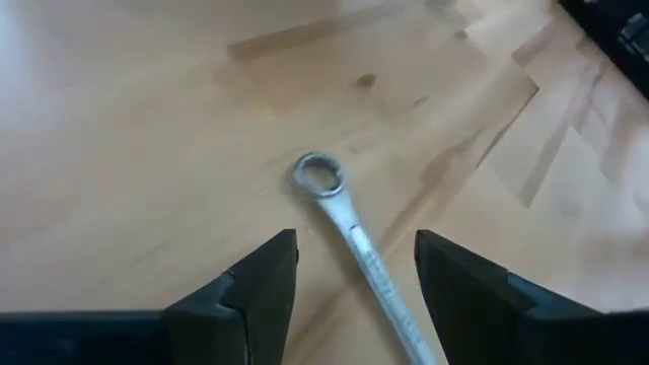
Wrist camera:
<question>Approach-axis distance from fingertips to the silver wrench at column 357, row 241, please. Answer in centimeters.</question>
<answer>2.7</answer>
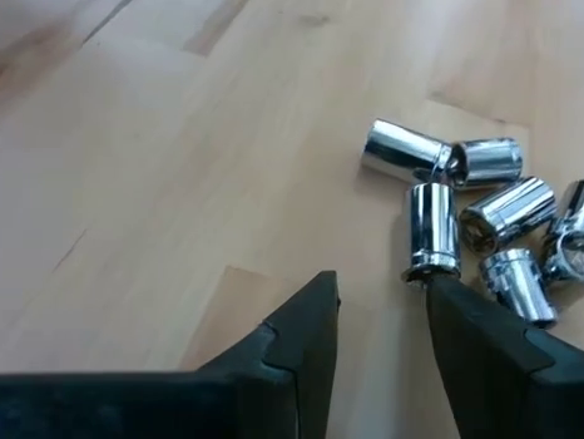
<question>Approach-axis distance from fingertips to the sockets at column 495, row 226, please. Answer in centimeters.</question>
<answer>1.5</answer>
